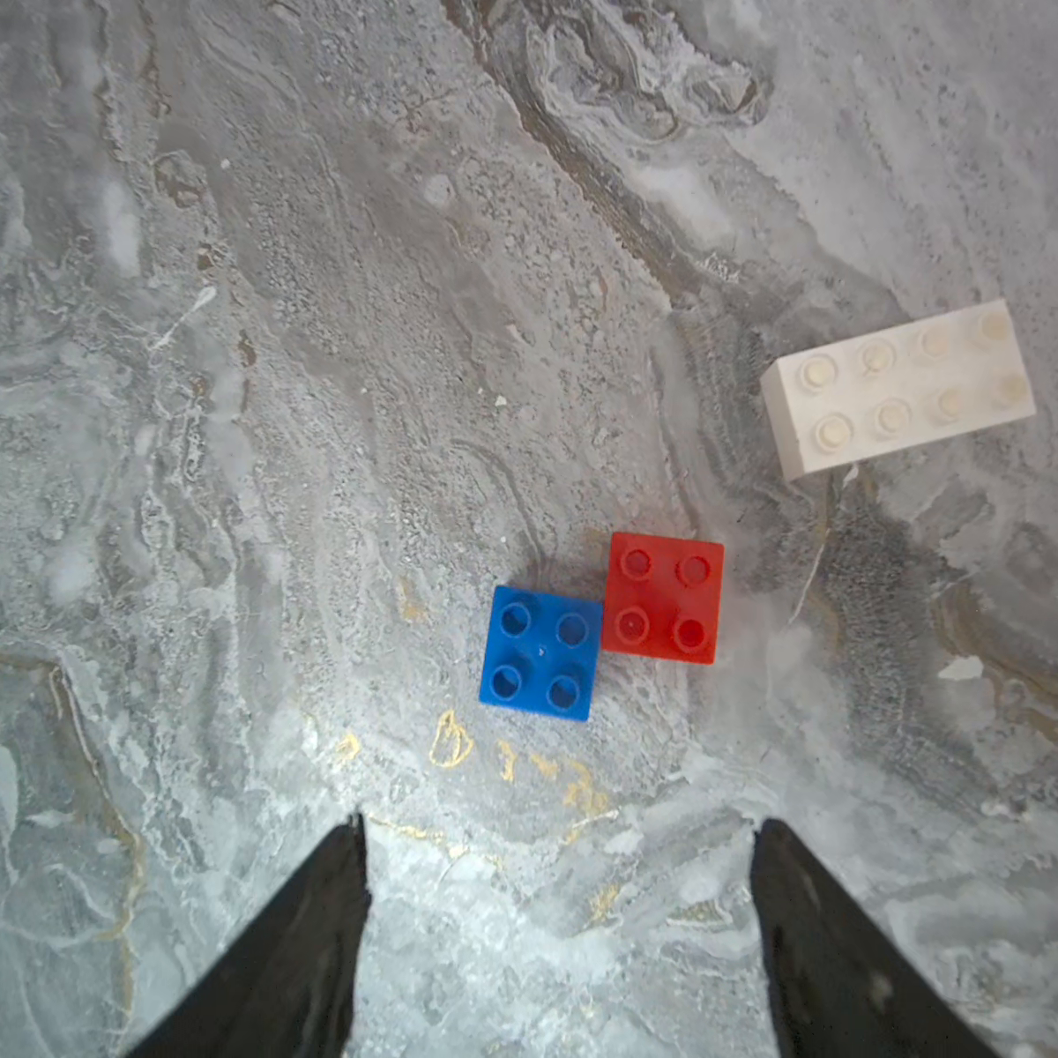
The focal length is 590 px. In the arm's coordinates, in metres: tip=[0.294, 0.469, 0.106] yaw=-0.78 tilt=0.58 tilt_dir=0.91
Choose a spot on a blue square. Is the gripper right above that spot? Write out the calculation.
Blue square: pixel (540, 654)
Going straight down, the gripper lands at: (589, 731)
Error right in the image ≈ -0.013 m
Error up in the image ≈ 0.023 m
Image right, in the arm's axes = (cos(yaw), sin(yaw)) = (cos(-0.78), sin(-0.78)) = (0.711, -0.703)
Image up, in the arm's axes = (-sin(yaw), cos(yaw)) = (0.703, 0.711)
Move = error right * image right + error up * image up = -0.013 * (0.711, -0.703) + 0.023 * (0.703, 0.711) = (0.007, 0.025) m
Goal = tip + move = (0.294, 0.469) + (0.007, 0.025) = (0.301, 0.494) m
Length of the move = sqrt(0.007^2 + 0.025^2) = 0.026 m
Lined up (within 0.02 m)? 0.026 >= 0.02, so no
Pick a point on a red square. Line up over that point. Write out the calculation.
Red square: pixel (663, 596)
Going straight down, the gripper lands at: (589, 731)
Error right in the image ≈ 0.022 m
Error up in the image ≈ 0.039 m
Image right, in the arm's axes = (cos(yaw), sin(yaw)) = (cos(-0.78), sin(-0.78)) = (0.711, -0.703)
Image up, in the arm's axes = (-sin(yaw), cos(yaw)) = (0.703, 0.711)
Move = error right * image right + error up * image up = 0.022 * (0.711, -0.703) + 0.039 * (0.703, 0.711) = (0.043, 0.012) m
Goal = tip + move = (0.294, 0.469) + (0.043, 0.012) = (0.337, 0.481) m
Length of the move = sqrt(0.043^2 + 0.012^2) = 0.045 m
Lined up already (within 0.02 m)? 0.045 >= 0.02, so no
